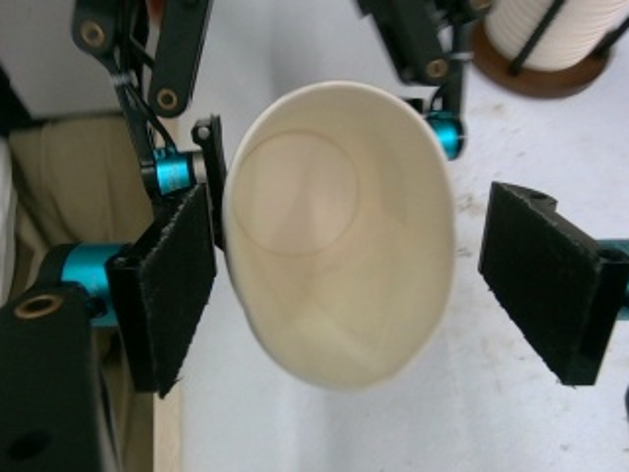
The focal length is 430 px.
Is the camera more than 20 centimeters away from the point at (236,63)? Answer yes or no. Yes
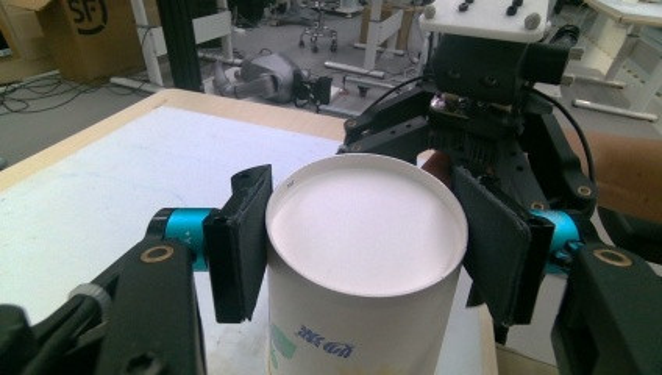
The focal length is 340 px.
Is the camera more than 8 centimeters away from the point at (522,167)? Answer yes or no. Yes
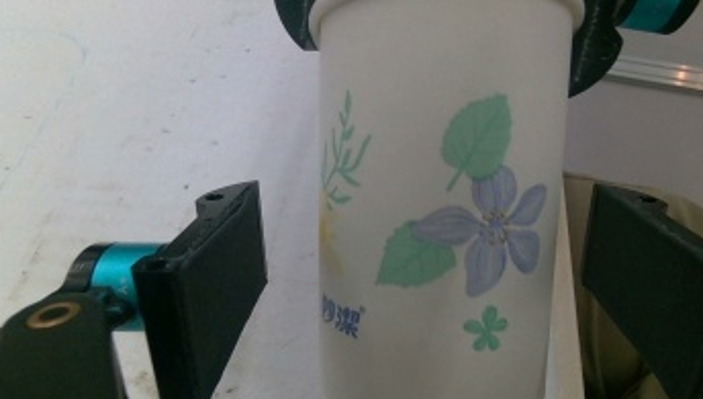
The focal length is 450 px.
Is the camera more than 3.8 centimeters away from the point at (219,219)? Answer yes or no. Yes
